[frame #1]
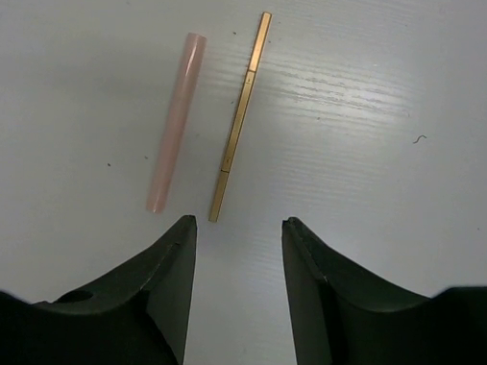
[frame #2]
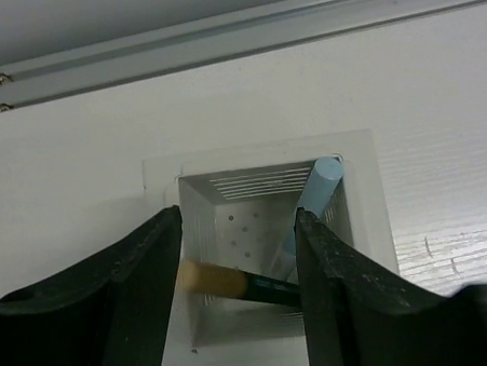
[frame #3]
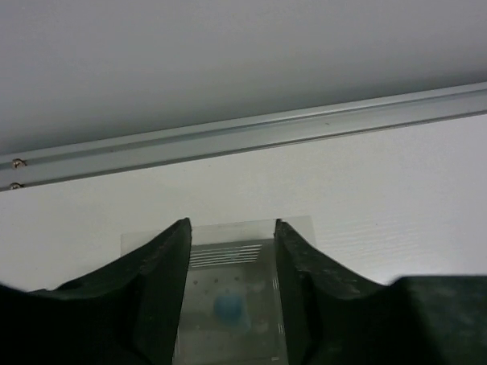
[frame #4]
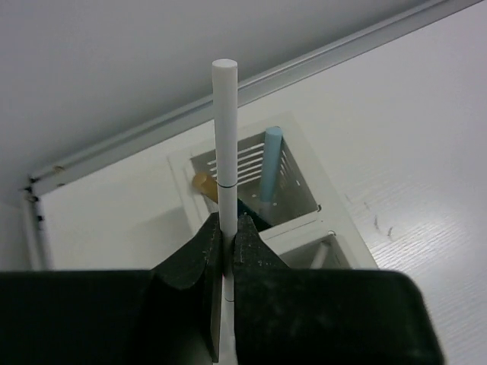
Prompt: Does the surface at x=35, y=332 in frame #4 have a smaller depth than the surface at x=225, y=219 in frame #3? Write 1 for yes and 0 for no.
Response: 1

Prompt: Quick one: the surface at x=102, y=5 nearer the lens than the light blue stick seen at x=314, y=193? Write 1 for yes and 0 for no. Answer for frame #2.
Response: 0

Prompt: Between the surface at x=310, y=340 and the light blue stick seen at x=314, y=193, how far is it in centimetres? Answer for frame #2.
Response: 8.7 cm

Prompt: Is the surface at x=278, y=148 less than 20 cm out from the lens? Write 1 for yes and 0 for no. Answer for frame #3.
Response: 0

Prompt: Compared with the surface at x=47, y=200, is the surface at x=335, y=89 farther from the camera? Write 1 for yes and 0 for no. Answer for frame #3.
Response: 1

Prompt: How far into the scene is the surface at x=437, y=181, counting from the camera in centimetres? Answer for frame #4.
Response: 34.1 cm

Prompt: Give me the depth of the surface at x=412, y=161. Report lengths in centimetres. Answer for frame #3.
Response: 33.5 cm

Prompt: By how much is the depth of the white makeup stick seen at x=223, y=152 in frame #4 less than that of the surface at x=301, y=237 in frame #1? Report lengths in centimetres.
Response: 2.1 cm

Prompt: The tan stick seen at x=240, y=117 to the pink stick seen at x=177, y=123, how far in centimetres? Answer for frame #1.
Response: 4.6 cm

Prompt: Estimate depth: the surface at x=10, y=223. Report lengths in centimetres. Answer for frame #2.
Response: 33.5 cm

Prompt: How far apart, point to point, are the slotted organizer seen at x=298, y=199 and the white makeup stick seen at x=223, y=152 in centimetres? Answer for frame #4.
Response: 15.7 cm

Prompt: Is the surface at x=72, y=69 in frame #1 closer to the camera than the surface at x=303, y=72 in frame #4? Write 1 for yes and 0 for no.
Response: 1

